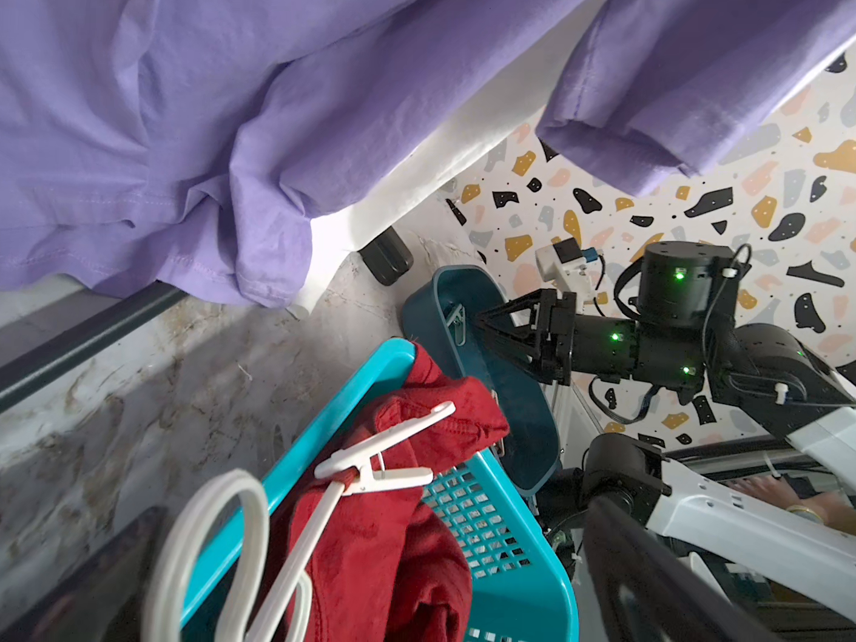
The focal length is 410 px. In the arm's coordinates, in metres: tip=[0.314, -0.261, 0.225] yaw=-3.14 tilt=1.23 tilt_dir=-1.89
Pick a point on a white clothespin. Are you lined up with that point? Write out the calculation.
White clothespin: at (382, 479)
Spot straight below the gripper: (122, 574)
Gap right in the picture ≈ 0.106 m
Gap up in the picture ≈ 0.047 m
Picture right, in the arm's axes = (cos(yaw), sin(yaw)) = (cos(-3.14), sin(-3.14)) = (-1.000, -0.002)
Picture up, in the arm's axes = (-sin(yaw), cos(yaw)) = (0.002, -1.000)
Move = gap right · picture right + gap up · picture up = 0.106 · (-1.000, -0.002) + 0.047 · (0.002, -1.000) = (-0.106, -0.047) m
Goal = tip + move = (0.314, -0.261) + (-0.106, -0.047) = (0.208, -0.308) m
Length of the move = √((-0.106)² + (-0.047)²) = 0.116 m
Lined up (within 0.02 m)? 0.116 ≥ 0.02, so no
